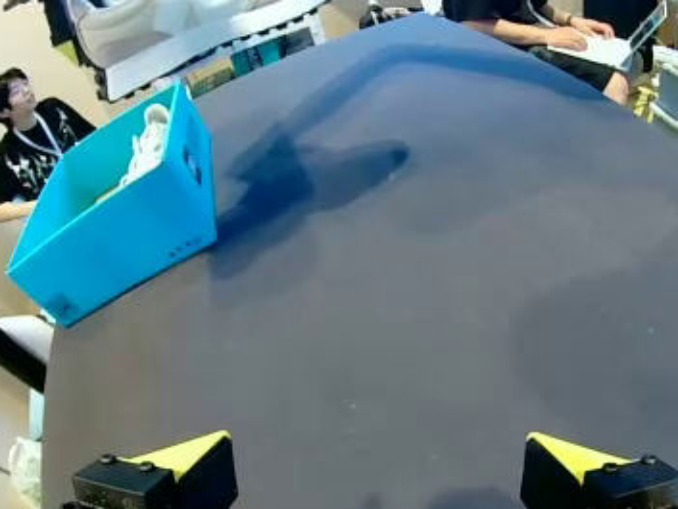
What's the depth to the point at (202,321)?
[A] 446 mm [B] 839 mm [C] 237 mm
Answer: A
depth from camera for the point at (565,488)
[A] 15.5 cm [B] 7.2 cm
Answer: B
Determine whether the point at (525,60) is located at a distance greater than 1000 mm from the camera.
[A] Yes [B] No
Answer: B
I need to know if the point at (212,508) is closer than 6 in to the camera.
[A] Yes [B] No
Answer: A
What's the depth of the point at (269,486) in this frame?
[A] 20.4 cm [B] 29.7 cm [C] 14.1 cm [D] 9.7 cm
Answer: B
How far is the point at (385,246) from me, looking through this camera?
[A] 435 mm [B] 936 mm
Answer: A
